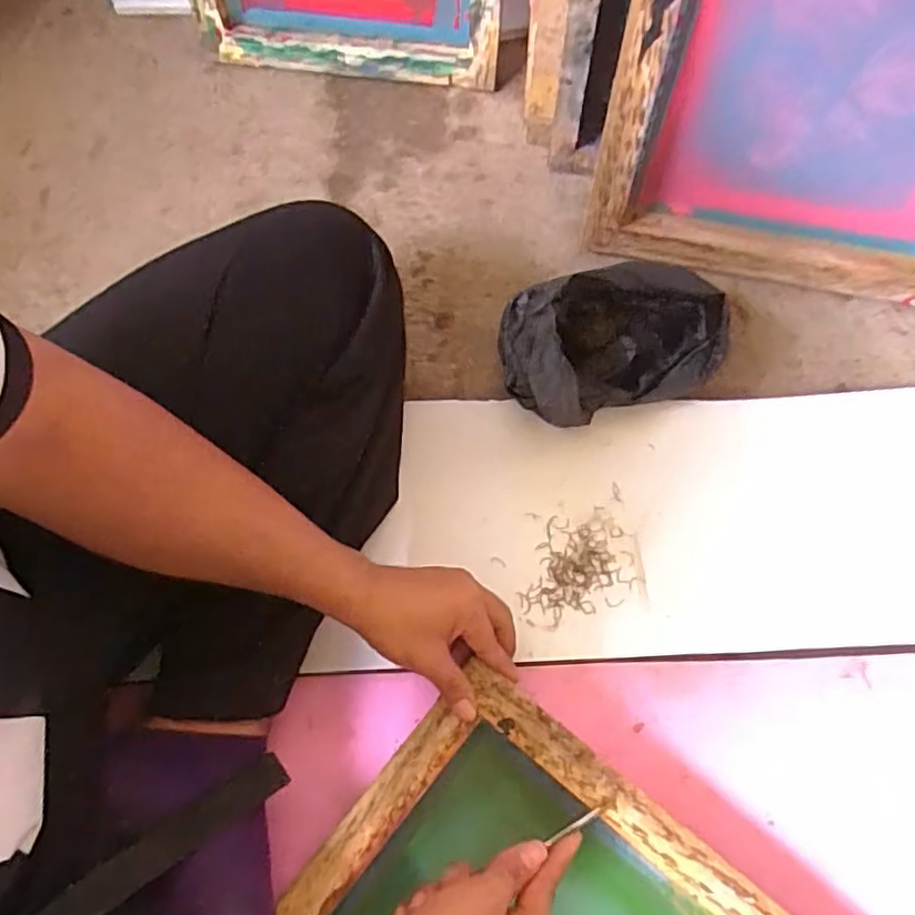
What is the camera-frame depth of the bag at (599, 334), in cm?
61.0
